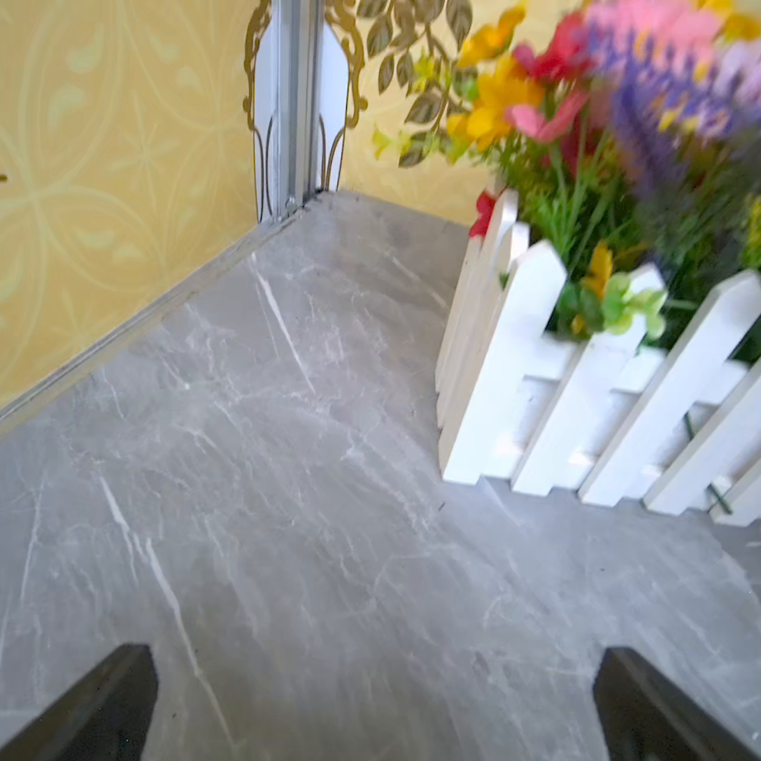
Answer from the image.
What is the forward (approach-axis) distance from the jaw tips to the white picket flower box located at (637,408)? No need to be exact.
120 millimetres

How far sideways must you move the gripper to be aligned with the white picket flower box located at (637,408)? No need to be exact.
118 millimetres right

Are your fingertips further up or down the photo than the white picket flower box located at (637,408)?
down

